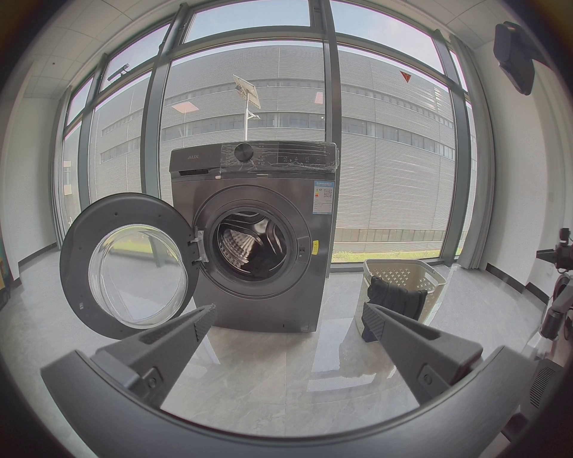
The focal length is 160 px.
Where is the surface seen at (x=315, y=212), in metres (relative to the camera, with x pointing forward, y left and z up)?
(0.515, -0.098, 0.056)

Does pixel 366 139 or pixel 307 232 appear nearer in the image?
pixel 307 232

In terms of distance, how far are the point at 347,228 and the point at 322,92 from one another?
107.7 centimetres

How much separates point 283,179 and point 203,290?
579 millimetres

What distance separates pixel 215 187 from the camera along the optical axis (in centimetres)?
49.1

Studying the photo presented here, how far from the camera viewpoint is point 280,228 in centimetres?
53.5

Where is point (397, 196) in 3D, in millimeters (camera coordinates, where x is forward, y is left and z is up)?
(1102, -919, 273)

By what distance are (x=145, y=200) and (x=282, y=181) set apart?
41.5cm

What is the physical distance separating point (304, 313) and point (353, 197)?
34.92 inches

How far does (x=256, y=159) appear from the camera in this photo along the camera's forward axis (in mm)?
460

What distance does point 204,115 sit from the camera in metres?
0.959

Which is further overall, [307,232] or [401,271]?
[401,271]

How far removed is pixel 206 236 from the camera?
1.798 feet

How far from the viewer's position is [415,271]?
2.267 feet

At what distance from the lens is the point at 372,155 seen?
3.321 ft

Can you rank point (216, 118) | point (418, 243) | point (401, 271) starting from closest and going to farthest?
1. point (401, 271)
2. point (216, 118)
3. point (418, 243)

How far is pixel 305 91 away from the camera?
0.907m

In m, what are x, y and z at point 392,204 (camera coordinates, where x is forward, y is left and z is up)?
(1.124, -0.877, 0.201)

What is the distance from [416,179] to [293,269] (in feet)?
4.333

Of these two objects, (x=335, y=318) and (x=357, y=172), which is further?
(x=357, y=172)

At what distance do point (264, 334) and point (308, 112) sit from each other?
1.418 meters

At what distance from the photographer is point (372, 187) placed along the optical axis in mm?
1084

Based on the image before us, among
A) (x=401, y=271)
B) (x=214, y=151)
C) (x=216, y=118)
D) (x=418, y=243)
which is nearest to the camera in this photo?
(x=214, y=151)
